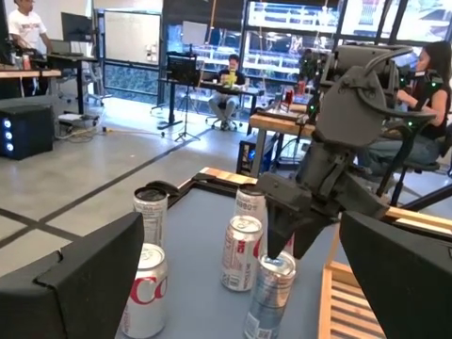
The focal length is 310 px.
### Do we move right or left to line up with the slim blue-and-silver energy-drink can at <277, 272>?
The answer is right.

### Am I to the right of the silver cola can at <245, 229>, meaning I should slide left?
No

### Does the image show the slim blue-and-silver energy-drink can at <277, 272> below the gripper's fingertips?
Yes.

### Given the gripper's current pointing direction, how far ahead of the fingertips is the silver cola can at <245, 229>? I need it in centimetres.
That'd be 34.0 cm.

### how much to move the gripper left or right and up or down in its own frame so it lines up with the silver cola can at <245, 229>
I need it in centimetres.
You'd move 3.9 cm right and 20.0 cm down.

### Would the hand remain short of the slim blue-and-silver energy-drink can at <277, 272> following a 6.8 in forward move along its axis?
Yes

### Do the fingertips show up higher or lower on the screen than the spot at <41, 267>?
The fingertips are higher in the photo.

